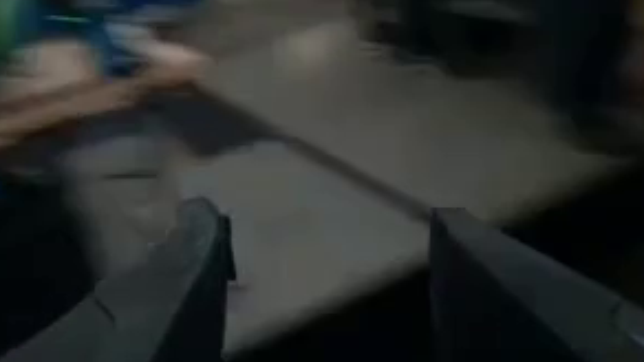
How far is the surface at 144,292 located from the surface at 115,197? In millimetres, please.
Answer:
2349 mm
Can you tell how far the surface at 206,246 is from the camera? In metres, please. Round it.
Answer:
0.09 m
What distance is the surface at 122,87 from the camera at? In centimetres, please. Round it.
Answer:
179 cm
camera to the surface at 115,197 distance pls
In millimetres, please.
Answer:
2328 mm
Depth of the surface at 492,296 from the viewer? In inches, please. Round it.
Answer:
3 in
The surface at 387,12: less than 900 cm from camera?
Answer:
yep
